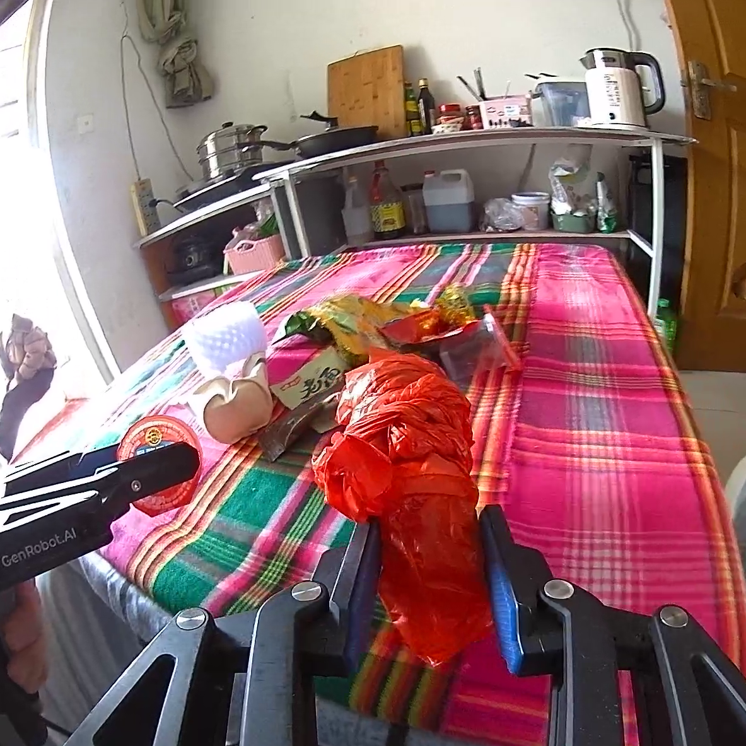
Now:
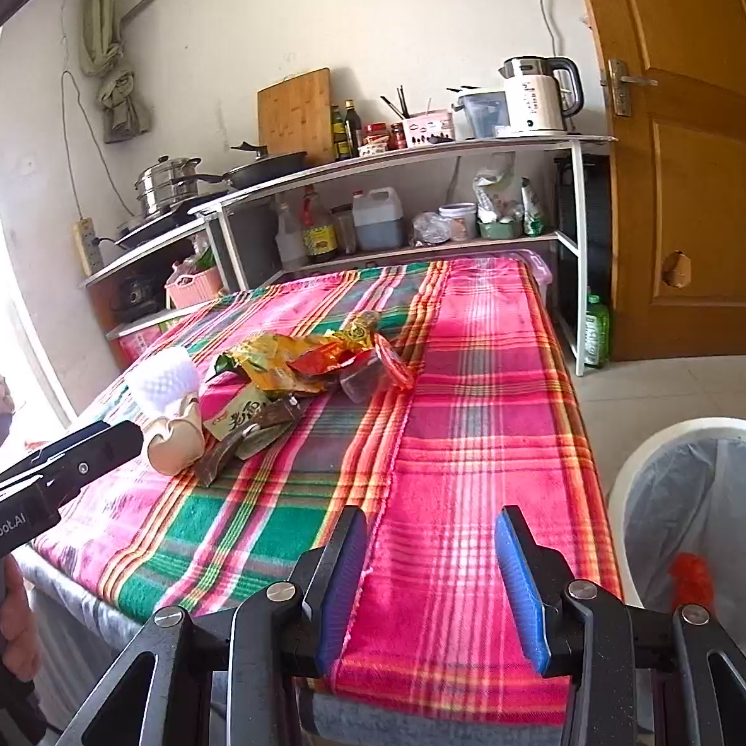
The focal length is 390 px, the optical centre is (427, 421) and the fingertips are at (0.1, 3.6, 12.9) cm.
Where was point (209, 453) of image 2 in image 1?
[277, 422]
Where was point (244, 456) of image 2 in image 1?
[321, 429]
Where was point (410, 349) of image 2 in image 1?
[510, 328]
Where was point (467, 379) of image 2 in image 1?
[578, 367]
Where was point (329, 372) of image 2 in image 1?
[425, 342]
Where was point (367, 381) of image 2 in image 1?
[466, 358]
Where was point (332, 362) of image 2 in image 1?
[427, 332]
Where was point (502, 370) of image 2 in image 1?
[614, 362]
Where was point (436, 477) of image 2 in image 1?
[558, 473]
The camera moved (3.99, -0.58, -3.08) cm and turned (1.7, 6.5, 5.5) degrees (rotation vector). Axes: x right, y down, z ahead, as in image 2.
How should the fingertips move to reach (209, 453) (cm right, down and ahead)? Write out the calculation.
Match in image 1: (277, 422)
Lens distortion: too large to triangulate
Depth by eye ≈ 24.6 cm
Right of the camera ≈ -15.5 cm
Down from the camera ≈ 2.3 cm
Offset = (right, down, depth) − fingertips = (-15.5, 2.3, 24.6) − (0.1, 3.6, 12.9) = (-15.6, -1.3, 11.7) cm
Between the fingers? no
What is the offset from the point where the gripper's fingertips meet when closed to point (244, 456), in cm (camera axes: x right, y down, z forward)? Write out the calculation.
Match in image 1: (321, 429)
Lens distortion: too large to triangulate
Depth by eye ≈ 24.5 cm
Right of the camera ≈ -12.5 cm
Down from the camera ≈ 2.4 cm
Offset = (right, down, depth) − fingertips = (-12.5, 2.4, 24.5) − (0.1, 3.6, 12.9) = (-12.6, -1.2, 11.6) cm
Between the fingers? no
